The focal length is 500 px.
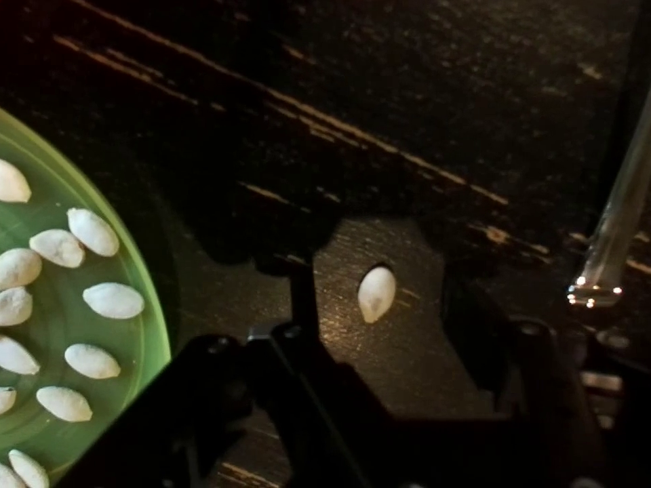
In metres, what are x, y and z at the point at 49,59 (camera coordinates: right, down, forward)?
(-0.083, -0.056, 0.145)

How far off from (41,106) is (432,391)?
167 mm

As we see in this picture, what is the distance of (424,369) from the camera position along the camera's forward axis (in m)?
0.19

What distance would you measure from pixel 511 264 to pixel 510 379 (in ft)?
0.22

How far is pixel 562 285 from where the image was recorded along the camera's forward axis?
0.579ft

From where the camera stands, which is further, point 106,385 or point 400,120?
point 106,385

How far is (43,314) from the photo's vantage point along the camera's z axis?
167mm

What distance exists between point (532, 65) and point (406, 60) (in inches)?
1.46

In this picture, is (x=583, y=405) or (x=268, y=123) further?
(x=268, y=123)

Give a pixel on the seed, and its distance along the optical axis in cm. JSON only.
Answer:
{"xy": [378, 293], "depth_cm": 17.4}

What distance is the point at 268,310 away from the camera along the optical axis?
0.18 meters

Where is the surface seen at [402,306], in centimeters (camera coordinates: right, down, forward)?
(2.7, 2.2, 17.7)

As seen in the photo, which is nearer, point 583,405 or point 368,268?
point 583,405

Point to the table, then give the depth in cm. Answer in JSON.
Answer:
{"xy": [365, 87], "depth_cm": 15.2}

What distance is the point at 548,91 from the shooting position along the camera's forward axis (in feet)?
0.51

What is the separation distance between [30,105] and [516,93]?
149 millimetres

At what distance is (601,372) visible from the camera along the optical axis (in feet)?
0.39

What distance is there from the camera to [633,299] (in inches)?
7.04

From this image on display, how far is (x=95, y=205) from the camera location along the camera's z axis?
5.87 inches

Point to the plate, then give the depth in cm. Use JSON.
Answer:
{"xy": [51, 318], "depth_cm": 16.8}
